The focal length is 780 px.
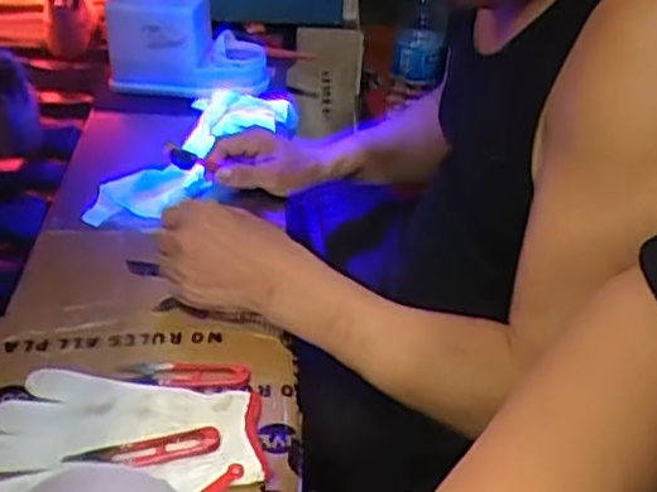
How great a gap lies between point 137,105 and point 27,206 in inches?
9.33

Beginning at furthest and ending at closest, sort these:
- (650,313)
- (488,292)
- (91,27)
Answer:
(91,27) → (488,292) → (650,313)

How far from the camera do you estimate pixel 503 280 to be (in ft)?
2.836

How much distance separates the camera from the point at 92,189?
2.777 ft

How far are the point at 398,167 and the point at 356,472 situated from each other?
0.377 metres

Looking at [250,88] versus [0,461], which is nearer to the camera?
[0,461]

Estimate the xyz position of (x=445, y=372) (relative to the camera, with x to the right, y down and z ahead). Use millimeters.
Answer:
(84, 91, 560)

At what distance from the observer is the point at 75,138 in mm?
1047

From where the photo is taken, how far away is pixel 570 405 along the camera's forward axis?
29.6 centimetres

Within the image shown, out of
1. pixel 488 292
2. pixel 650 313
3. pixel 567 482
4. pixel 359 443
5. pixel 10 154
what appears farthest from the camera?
pixel 10 154

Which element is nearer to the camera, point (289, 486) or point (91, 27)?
point (289, 486)

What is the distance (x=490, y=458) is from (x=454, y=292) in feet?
1.998

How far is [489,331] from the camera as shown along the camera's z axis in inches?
21.84

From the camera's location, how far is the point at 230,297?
0.632 meters

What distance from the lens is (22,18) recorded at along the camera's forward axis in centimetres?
138.9

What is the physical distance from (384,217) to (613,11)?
582 millimetres

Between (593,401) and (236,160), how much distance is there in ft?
1.944

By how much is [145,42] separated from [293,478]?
73.5 cm

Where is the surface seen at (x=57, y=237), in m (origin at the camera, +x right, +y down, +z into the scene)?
(-0.268, -0.008, 0.780)

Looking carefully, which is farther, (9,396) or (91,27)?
(91,27)

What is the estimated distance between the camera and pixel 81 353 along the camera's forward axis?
0.625 metres

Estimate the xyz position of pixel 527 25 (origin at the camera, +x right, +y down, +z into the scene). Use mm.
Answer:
(149, -166, 584)

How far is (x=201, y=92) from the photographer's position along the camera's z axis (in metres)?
1.066
